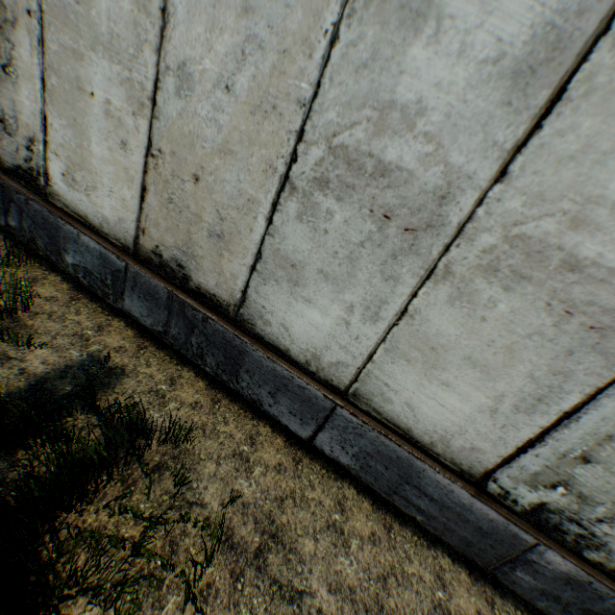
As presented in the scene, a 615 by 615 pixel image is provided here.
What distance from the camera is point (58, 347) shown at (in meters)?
2.91

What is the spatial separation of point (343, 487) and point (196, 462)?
4.56 feet

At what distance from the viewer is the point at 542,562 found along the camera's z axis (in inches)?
95.2

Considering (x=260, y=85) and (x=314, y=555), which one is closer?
(x=260, y=85)

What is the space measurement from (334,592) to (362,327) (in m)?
1.95

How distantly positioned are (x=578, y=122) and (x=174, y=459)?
340 cm

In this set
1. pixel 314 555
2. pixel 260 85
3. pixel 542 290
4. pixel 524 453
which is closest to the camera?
pixel 542 290

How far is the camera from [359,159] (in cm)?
194

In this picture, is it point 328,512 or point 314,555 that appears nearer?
point 314,555

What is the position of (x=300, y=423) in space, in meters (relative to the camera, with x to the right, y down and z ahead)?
(-0.07, 1.09, 2.91)

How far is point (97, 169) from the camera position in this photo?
282 cm

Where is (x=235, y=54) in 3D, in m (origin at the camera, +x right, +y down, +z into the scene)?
(-0.47, -1.65, 2.00)

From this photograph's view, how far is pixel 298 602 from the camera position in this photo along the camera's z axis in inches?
83.6

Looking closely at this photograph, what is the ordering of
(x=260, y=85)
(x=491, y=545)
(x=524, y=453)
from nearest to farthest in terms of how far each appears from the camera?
1. (x=260, y=85)
2. (x=524, y=453)
3. (x=491, y=545)

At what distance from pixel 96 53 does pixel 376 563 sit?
4641 mm

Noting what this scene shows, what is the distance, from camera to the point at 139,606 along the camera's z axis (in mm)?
1818

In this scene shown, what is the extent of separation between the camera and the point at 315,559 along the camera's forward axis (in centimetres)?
237

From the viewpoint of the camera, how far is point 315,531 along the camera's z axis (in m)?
2.53

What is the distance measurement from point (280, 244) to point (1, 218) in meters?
3.66

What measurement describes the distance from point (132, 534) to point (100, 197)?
2.83 metres

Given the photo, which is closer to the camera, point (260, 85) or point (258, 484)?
point (260, 85)

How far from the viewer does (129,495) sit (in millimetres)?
2223

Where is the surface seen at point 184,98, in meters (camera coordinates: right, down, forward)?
(-0.89, -1.53, 2.24)
